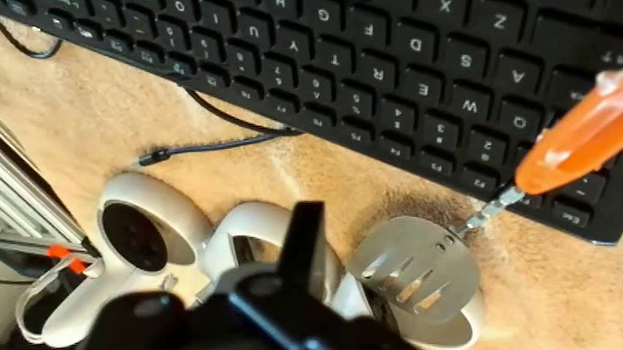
Seen from the camera, the point at (277,223) lies at a depth of 17 inches.
The keyboard near (334,16) sits 9 inches from the camera.
The distance between the lens and the point at (7,161) is 25 inches.
